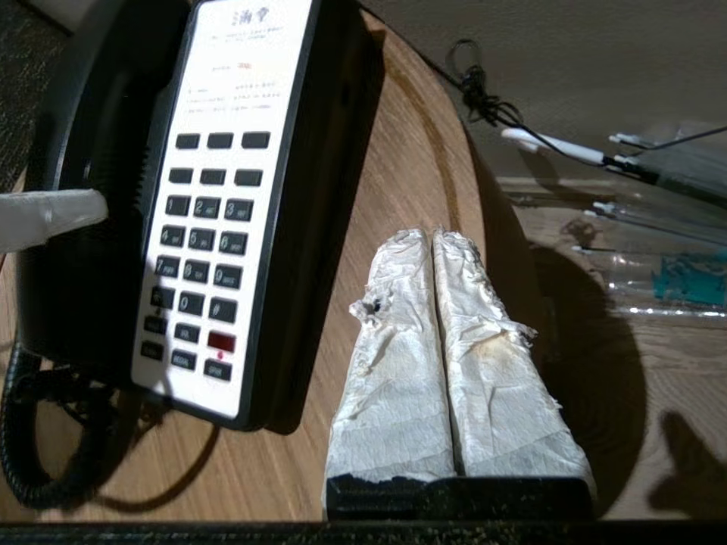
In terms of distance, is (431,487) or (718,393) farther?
(718,393)

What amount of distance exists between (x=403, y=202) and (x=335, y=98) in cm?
5.8

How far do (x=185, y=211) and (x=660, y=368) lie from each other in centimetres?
68.4

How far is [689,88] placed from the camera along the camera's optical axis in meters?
0.455

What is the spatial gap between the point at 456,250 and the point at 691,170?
0.554m

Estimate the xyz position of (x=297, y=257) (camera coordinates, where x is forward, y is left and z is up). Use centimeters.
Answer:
(22.0, 2.9, 0.7)

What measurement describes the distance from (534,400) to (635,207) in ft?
2.030

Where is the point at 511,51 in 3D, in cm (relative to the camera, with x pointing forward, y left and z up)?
(46.8, -14.5, 21.6)

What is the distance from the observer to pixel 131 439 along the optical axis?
0.908ft

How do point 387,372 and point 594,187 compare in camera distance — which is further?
point 594,187

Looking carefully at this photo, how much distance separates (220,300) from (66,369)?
0.106 meters

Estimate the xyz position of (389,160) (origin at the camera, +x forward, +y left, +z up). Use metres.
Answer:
(0.241, -0.013, 0.055)

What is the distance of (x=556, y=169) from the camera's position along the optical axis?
68.7 cm

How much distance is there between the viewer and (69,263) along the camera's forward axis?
9.25 inches

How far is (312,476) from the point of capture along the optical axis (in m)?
0.217

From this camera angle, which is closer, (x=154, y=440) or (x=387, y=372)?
(x=387, y=372)

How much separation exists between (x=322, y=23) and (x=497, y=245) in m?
0.128

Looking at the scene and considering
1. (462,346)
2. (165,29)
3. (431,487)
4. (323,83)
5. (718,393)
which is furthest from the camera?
(718,393)

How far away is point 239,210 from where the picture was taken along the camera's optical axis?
8.67 inches

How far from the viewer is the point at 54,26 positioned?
0.560 metres

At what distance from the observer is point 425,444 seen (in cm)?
7.2

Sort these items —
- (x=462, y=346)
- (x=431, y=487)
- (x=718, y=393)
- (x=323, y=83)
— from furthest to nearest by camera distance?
(x=718, y=393), (x=323, y=83), (x=462, y=346), (x=431, y=487)

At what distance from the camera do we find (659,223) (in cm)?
58.3
